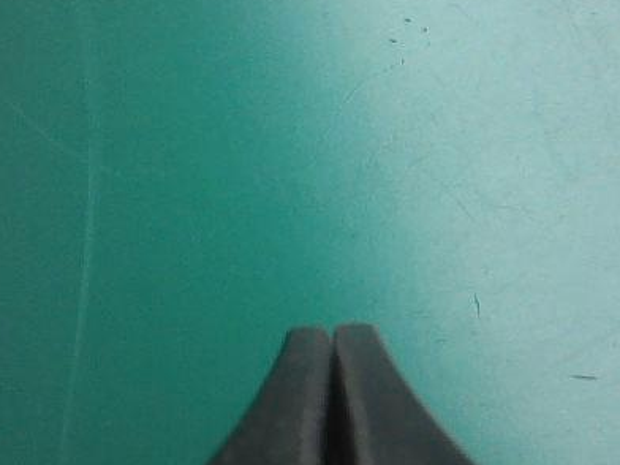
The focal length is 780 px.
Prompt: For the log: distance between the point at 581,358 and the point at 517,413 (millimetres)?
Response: I get 35 millimetres.

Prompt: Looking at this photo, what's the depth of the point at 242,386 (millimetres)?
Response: Looks like 353 millimetres.

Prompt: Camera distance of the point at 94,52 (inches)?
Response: Close to 16.3 inches.

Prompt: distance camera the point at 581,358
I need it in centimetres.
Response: I'd say 32.8 centimetres.

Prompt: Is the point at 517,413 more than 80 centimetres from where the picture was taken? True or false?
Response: false

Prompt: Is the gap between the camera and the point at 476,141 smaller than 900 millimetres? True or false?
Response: true

